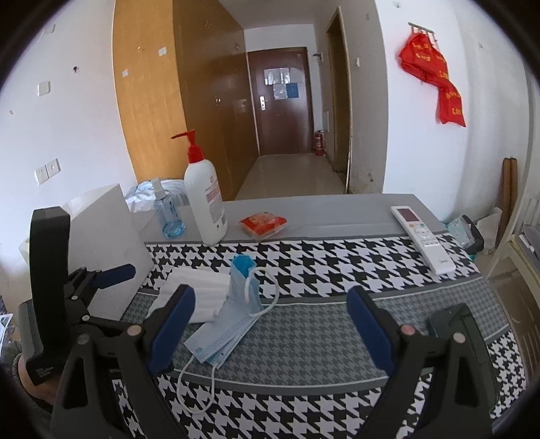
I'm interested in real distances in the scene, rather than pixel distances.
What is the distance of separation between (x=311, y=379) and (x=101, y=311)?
10.87 inches

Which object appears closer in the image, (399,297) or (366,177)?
(399,297)

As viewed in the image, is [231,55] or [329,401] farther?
[231,55]

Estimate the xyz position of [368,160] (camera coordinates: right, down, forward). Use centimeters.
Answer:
(75.2, -53.2, 140.6)

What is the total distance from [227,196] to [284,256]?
1790mm

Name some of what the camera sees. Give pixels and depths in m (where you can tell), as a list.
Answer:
- remote control [424,238]: 0.278 m
- red hangings [435,83]
- pump bottle [204,199]: 0.315 m

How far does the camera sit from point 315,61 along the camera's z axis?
259.4 cm

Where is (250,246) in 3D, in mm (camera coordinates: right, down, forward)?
(-34, 28, 349)

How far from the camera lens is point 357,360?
0.17m

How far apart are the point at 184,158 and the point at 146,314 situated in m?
1.31

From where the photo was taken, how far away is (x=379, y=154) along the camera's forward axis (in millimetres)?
1174

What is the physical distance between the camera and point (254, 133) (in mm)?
3350

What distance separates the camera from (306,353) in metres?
0.19

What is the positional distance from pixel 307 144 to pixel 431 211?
2.75m

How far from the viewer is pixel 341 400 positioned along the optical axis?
13.7 centimetres

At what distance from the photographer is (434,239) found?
272 mm

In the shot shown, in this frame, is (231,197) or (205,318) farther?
(231,197)

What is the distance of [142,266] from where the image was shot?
0.963 feet
